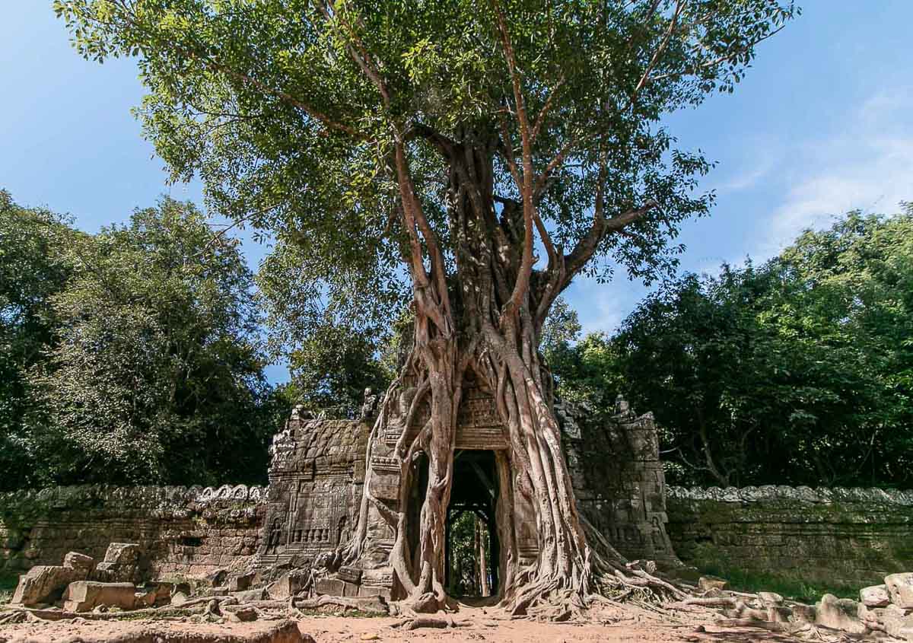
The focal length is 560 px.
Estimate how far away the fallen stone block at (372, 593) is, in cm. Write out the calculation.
Edge pixels: (359, 589), (390, 594)
Physical size ≈ 34.6 cm
Size in pixels = √((390 - 359)² + (594 - 589)²) = 31 px
Depth = focal length · physical size / size in pixels = 560 · 34.6 / 31 = 625.0 cm
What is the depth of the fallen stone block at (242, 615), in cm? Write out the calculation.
Edge pixels: (227, 617), (258, 614)
Physical size ≈ 26.5 cm
Size in pixels = √((258 - 227)² + (617 - 614)²) = 31 px
Depth = focal length · physical size / size in pixels = 560 · 26.5 / 31 = 478.7 cm
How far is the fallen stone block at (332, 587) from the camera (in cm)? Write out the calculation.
Edge pixels: (315, 586), (344, 587)
Physical size ≈ 31.9 cm
Size in pixels = √((344 - 315)² + (587 - 586)²) = 29 px
Depth = focal length · physical size / size in pixels = 560 · 31.9 / 29 = 616.0 cm
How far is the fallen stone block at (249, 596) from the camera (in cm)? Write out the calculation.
Edge pixels: (234, 596), (267, 591)
Physical size ≈ 36.3 cm
Size in pixels = √((267 - 234)² + (596 - 591)²) = 33 px
Depth = focal length · physical size / size in pixels = 560 · 36.3 / 33 = 616.0 cm
